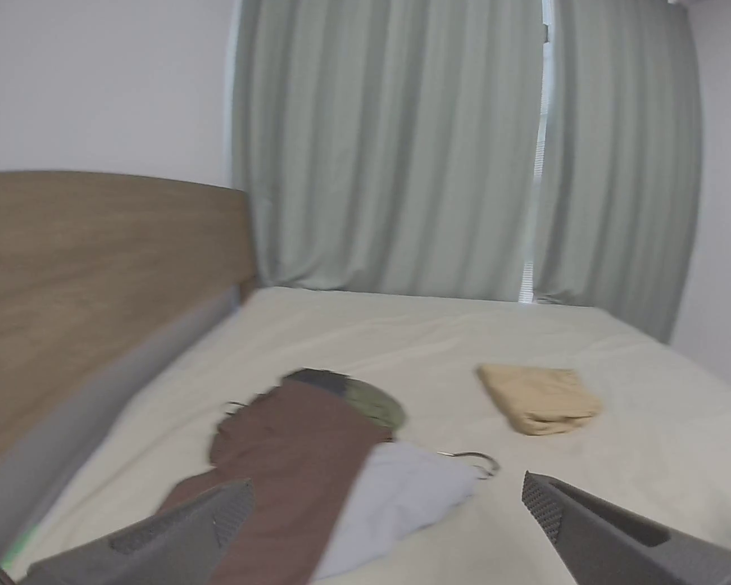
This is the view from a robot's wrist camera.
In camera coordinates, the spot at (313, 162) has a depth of 1.34 m.
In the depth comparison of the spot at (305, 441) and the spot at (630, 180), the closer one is the spot at (305, 441).
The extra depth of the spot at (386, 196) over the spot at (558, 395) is 0.86 m.
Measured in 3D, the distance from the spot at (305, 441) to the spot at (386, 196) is 1.24 m.
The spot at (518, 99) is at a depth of 1.24 m.
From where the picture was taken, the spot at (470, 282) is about 1.50 m away.
